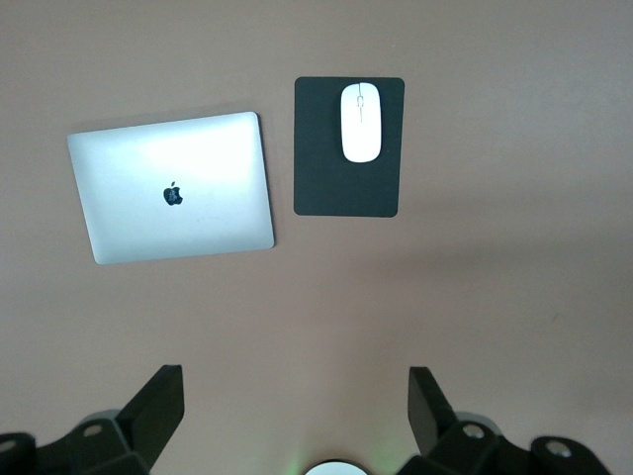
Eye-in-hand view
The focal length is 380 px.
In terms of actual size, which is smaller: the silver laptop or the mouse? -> The mouse
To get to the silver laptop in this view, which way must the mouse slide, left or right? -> Left
